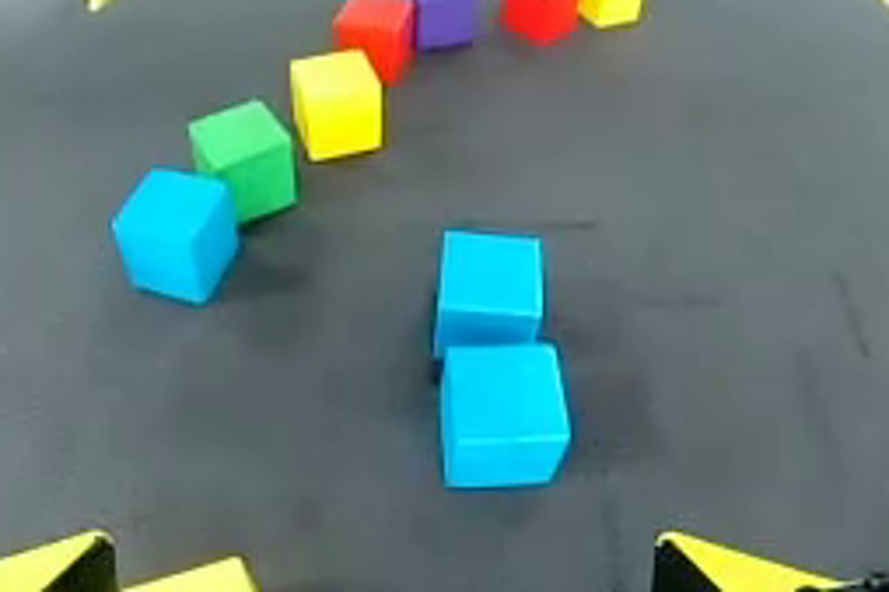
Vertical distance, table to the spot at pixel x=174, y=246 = 1.0in
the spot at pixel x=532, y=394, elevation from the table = 1.1in
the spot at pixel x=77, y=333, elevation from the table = 0.0in
